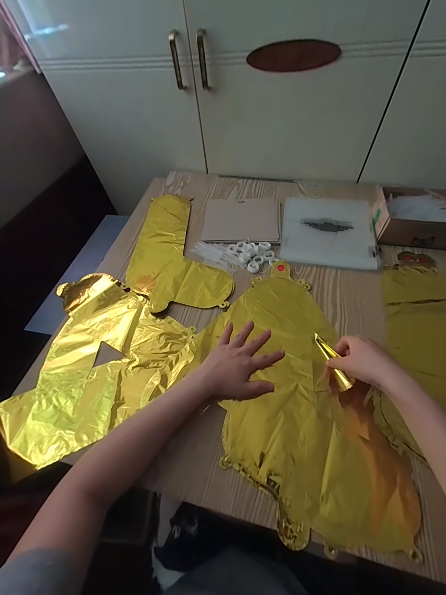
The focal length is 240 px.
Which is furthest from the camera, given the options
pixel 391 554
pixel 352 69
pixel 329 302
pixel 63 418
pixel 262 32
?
pixel 262 32

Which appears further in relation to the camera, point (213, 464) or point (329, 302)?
point (329, 302)

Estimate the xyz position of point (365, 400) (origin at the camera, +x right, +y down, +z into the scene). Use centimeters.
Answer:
(22.8, 16.5, 38.1)

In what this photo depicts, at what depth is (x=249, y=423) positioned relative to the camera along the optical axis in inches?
14.61

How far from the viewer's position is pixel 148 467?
34.1 cm

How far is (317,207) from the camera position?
632mm

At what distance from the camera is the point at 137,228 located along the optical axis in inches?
26.03

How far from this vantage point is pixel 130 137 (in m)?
1.151

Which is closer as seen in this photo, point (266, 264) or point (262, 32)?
point (266, 264)

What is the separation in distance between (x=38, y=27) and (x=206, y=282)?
1.787 m

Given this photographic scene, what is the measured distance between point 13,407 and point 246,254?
20.74 inches

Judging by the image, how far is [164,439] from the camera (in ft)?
1.145

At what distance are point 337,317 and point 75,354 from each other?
0.514 metres

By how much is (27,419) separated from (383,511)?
0.539 m

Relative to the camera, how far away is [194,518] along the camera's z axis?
416 mm

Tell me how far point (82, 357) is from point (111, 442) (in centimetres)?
19.6

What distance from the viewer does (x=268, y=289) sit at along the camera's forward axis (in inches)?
20.00

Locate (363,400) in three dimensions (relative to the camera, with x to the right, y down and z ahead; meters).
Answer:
(0.224, 0.165, 0.382)

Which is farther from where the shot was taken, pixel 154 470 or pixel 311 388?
pixel 311 388

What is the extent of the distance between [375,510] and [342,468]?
0.052 meters

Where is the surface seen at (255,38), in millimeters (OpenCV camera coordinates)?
(165, -1316, 1212)

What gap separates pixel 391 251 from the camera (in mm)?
545

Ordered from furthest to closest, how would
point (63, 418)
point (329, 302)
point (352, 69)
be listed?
1. point (352, 69)
2. point (329, 302)
3. point (63, 418)
